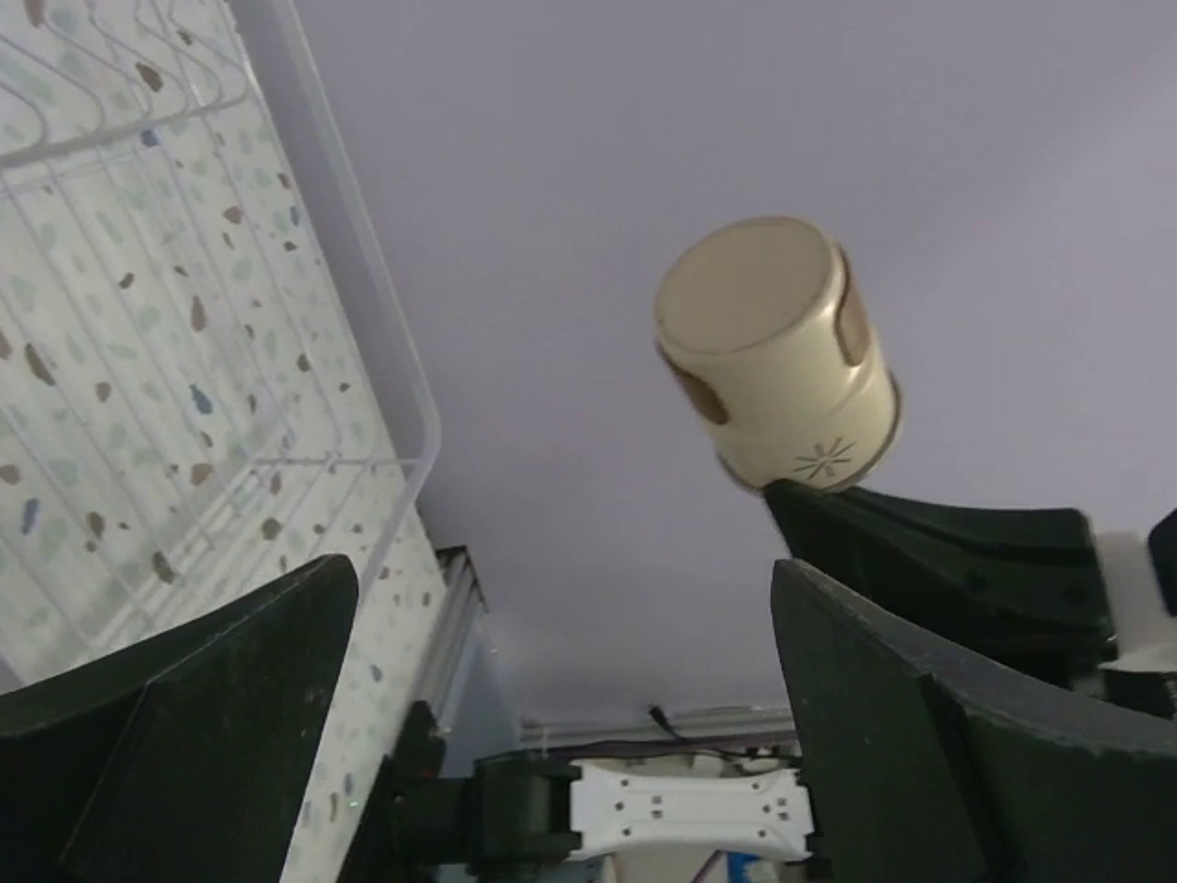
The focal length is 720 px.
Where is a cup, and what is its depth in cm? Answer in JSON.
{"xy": [782, 350], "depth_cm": 22.7}
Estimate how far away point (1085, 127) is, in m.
0.548
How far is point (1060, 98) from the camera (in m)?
0.540
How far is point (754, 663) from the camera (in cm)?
85.8
